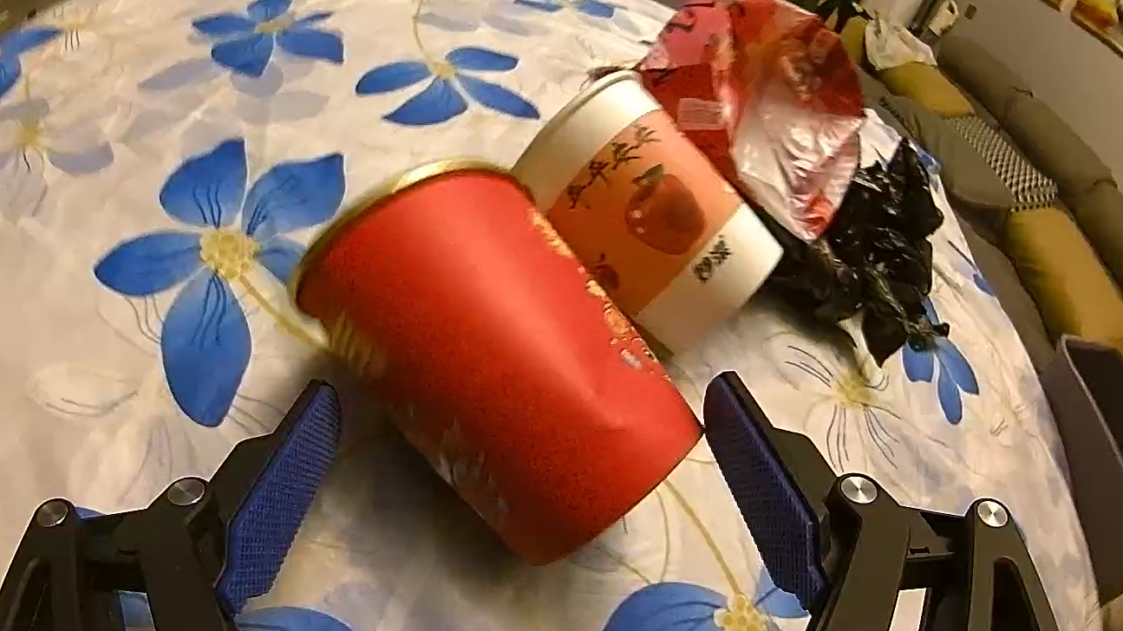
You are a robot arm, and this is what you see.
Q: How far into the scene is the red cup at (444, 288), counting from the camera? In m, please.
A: Roughly 0.100 m from the viewpoint.
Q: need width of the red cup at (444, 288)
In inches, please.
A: Roughly 2.0 in.
